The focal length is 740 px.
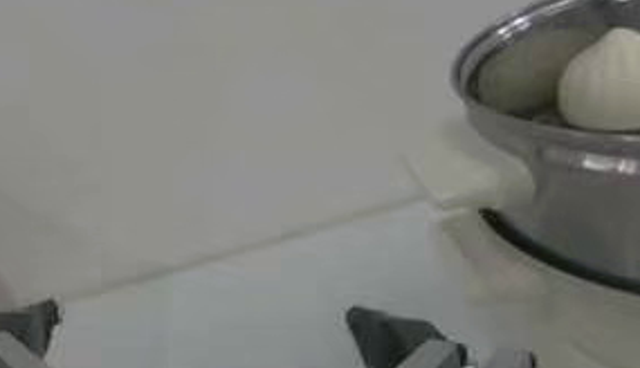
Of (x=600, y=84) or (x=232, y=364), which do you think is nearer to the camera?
(x=600, y=84)

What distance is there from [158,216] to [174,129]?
0.097 m

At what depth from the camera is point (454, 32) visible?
0.743 meters

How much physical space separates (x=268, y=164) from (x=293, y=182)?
32 millimetres

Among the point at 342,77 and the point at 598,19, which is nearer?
the point at 598,19

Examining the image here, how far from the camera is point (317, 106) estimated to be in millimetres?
746

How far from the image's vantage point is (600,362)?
1.352ft

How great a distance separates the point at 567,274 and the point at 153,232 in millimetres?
481

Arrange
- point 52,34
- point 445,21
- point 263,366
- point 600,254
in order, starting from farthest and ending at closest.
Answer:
point 445,21, point 52,34, point 263,366, point 600,254

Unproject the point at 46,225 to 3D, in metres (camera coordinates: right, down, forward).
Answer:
(-0.286, 0.045, 0.741)

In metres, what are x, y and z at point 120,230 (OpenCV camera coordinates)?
(-0.210, 0.049, 0.756)

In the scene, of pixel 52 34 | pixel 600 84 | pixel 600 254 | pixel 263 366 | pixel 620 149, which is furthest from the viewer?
pixel 52 34

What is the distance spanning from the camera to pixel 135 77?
703 mm

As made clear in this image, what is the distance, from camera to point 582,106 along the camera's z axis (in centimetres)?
49.6

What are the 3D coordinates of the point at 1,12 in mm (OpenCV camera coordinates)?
(-304, -164, 658)

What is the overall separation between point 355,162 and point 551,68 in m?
0.282

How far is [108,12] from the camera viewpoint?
67.6 cm

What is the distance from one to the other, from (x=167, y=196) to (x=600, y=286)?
1.573ft

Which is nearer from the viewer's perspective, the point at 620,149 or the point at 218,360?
the point at 620,149

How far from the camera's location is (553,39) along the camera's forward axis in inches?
20.41

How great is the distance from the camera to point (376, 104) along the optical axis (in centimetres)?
75.6

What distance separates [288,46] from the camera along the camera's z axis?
71.9cm

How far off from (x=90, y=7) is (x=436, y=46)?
337mm
